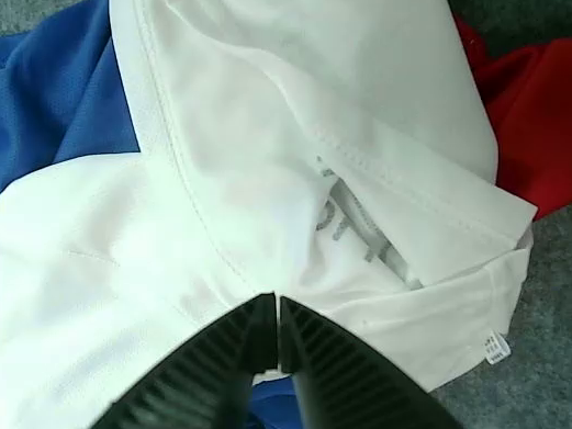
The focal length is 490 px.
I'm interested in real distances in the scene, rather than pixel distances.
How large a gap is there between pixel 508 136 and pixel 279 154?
3.26 inches

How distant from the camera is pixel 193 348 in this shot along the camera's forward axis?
11.0 centimetres

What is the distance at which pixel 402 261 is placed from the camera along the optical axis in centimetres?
17.7

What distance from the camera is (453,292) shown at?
0.576 ft

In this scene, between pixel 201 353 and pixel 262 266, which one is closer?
pixel 201 353

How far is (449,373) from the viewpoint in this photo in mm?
218

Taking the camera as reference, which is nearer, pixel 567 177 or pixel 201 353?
pixel 201 353

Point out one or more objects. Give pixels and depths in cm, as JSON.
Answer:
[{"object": "red shirt", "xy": [569, 113], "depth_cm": 17.9}, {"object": "blue shirt", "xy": [54, 91], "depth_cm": 20.2}, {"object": "white shirt", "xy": [284, 124], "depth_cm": 18.1}]

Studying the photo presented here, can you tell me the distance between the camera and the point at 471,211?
0.17m

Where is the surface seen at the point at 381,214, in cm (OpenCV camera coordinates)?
(3.4, 0.0, 17.3)

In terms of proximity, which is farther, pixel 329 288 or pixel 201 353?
pixel 329 288

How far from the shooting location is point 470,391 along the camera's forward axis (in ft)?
0.76

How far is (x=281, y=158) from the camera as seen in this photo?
0.591 ft

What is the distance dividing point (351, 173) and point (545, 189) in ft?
0.25

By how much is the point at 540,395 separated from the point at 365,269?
0.401 feet

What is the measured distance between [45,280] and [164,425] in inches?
5.58

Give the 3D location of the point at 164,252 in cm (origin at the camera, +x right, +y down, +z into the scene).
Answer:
(-4.8, 1.5, 19.7)

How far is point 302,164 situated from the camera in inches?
7.01
